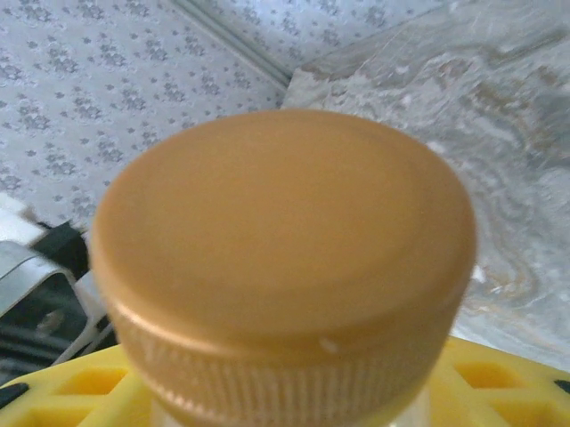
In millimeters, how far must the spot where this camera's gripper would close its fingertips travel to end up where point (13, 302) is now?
79

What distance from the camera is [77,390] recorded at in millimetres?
69

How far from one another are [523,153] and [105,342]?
420mm

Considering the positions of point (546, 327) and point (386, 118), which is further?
point (386, 118)

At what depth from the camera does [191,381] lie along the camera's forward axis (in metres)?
0.046

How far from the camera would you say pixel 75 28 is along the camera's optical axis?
61.9 cm

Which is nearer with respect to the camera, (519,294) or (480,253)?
(519,294)

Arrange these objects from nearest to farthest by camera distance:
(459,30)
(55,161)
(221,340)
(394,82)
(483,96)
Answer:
(221,340), (483,96), (459,30), (394,82), (55,161)

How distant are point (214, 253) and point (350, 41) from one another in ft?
2.448

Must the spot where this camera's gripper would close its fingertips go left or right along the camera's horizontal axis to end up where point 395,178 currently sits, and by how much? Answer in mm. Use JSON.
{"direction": "right", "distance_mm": 18}

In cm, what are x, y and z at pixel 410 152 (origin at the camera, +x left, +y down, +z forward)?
(-2.4, -1.2, 6.7)

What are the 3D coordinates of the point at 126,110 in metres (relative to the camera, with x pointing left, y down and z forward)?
(0.315, -0.203, 0.681)

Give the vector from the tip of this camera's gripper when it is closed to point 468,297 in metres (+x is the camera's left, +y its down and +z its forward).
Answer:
(-0.190, 0.052, 0.268)

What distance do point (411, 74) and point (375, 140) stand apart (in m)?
0.545

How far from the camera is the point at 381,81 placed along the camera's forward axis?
59.0 centimetres

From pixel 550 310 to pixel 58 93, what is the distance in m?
0.770

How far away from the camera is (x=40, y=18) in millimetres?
589

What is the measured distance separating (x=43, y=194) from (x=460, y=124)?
681mm

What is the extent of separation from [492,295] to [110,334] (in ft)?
1.127

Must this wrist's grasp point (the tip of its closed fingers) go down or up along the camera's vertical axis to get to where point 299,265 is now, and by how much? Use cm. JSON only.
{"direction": "up", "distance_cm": 2.8}

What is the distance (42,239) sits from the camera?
0.395 ft

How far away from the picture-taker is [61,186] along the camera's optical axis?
2.052 ft

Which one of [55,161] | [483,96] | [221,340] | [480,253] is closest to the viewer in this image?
[221,340]

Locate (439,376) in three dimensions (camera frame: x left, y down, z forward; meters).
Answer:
(-0.029, 0.031, 0.066)

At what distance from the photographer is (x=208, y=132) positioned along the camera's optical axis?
74mm

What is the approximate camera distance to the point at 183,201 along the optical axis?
58mm

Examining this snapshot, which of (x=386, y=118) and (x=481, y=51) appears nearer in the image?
(x=481, y=51)
